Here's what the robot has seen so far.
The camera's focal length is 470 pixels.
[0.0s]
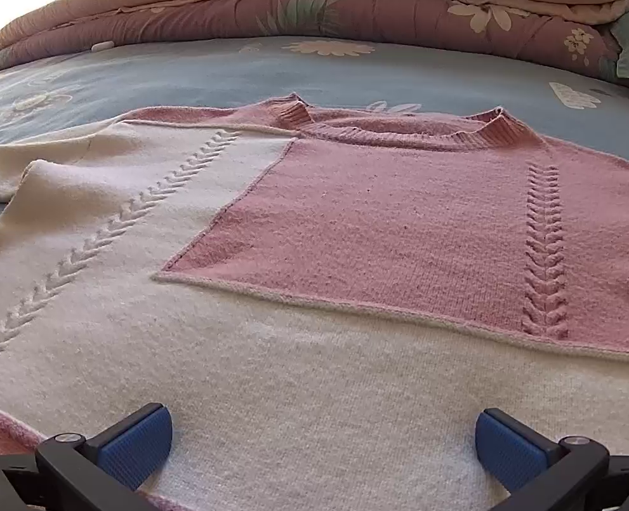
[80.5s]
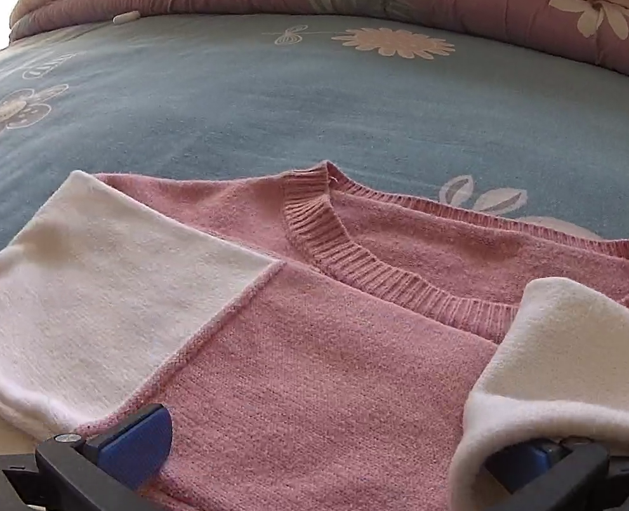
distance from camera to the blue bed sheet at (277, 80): 0.43 metres
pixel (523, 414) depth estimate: 0.10 metres
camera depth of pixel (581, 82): 0.46 metres
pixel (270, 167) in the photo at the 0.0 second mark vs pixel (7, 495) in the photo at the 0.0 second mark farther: Pixel (270, 167) in the photo at the 0.0 second mark
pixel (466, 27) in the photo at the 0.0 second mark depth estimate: 0.76 metres
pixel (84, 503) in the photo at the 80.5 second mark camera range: 0.06 metres
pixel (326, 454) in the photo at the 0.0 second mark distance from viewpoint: 0.14 metres
